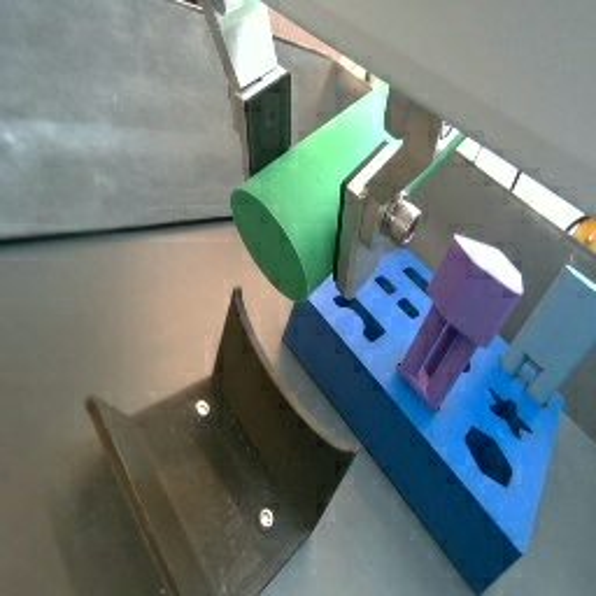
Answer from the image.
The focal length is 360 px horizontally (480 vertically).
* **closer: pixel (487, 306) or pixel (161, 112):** pixel (487, 306)
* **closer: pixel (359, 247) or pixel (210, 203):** pixel (359, 247)
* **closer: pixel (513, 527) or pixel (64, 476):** pixel (64, 476)
